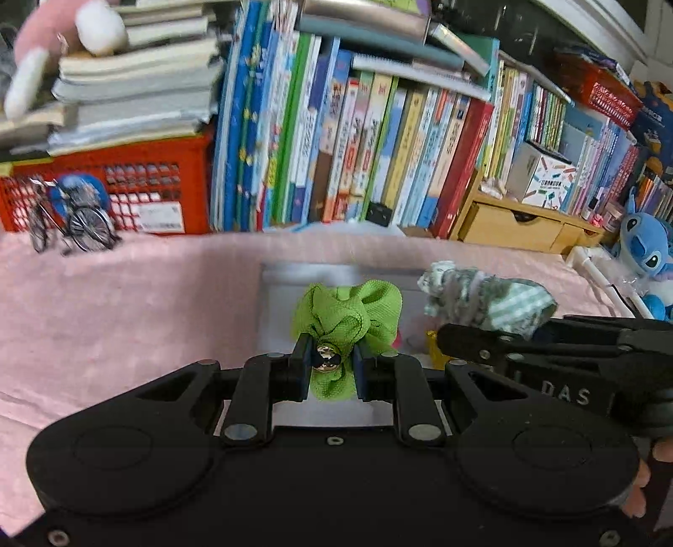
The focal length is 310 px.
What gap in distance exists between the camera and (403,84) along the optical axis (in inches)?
14.24

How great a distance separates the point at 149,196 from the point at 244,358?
9.01 inches

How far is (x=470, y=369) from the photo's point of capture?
0.088 meters

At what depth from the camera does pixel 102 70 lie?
209 millimetres

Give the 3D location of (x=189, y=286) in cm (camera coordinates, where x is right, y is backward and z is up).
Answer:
(-15.7, -31.3, -2.4)

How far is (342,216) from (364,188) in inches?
2.25

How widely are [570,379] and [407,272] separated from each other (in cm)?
27.9

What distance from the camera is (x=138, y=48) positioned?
0.226 meters

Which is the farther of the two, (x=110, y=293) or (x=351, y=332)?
(x=110, y=293)

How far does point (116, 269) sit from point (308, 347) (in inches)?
12.19

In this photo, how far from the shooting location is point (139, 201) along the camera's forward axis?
32.8 centimetres

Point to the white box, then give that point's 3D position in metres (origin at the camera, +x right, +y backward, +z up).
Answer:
(294, 277), at (-0.042, -0.334, -0.014)

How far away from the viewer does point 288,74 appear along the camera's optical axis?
0.994 ft

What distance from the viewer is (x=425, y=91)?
367mm

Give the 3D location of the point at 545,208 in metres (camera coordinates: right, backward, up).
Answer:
(0.393, -0.484, 0.105)

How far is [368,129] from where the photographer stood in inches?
15.17

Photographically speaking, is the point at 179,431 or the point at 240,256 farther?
the point at 240,256

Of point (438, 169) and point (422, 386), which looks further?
point (438, 169)
